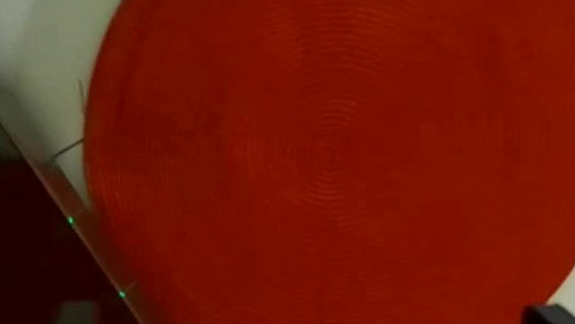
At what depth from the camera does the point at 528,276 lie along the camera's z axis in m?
0.595

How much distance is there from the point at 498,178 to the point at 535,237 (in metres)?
0.051

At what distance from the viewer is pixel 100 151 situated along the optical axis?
0.582 meters

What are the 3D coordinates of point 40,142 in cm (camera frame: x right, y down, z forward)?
(-18.3, -1.6, 56.7)

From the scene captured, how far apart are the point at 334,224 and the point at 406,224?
0.051 m

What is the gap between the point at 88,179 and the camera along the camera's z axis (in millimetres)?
587

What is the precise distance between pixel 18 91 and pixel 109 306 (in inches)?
7.18

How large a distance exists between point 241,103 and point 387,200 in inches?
4.98

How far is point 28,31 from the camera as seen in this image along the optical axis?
22.43 inches

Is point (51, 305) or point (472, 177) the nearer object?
point (51, 305)

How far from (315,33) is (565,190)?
205mm

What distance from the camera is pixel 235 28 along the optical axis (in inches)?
22.24

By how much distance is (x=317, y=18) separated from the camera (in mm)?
563

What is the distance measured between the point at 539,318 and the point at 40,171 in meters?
0.435

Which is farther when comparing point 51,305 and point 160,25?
point 160,25

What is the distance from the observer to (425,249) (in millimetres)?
593

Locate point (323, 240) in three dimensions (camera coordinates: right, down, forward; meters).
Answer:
(0.026, 0.059, 0.593)

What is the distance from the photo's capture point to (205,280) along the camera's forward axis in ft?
1.971

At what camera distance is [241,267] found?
0.598 metres

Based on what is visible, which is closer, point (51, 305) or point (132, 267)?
point (51, 305)

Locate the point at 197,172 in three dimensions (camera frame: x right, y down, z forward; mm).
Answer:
(-67, 7, 584)
